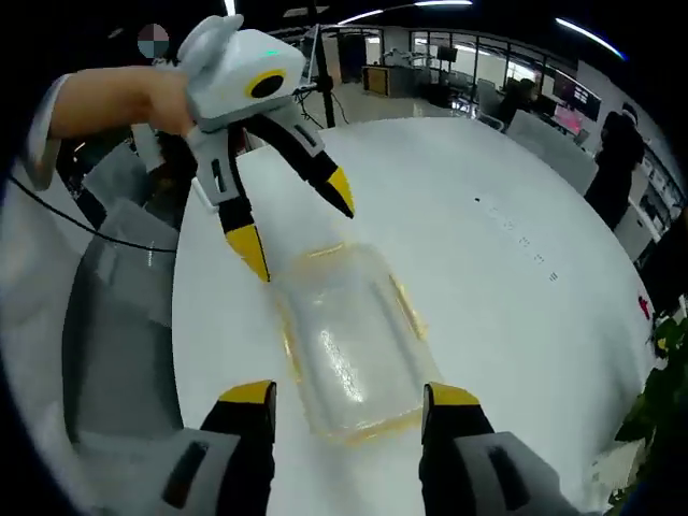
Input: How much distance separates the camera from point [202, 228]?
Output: ~0.388 metres
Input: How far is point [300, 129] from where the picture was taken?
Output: ~0.166 metres
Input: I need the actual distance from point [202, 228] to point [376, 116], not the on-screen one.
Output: ~3.020 metres
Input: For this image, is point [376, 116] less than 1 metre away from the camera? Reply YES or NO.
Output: NO
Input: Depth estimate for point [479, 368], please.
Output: ~0.219 metres
